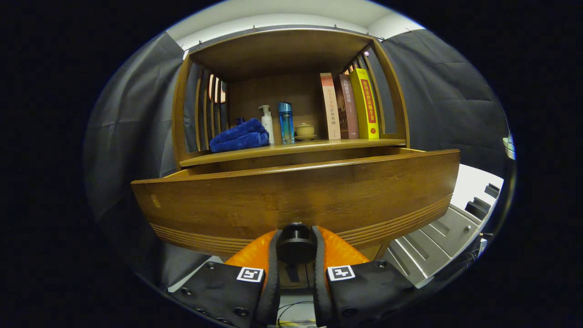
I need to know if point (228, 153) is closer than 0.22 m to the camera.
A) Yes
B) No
B)
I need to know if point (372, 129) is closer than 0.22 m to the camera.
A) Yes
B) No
B)
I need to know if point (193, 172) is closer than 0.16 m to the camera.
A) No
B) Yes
A)
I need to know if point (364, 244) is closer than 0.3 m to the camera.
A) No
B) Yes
B)
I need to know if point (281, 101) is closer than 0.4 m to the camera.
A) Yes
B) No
B)
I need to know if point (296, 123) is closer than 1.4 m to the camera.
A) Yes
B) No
A)
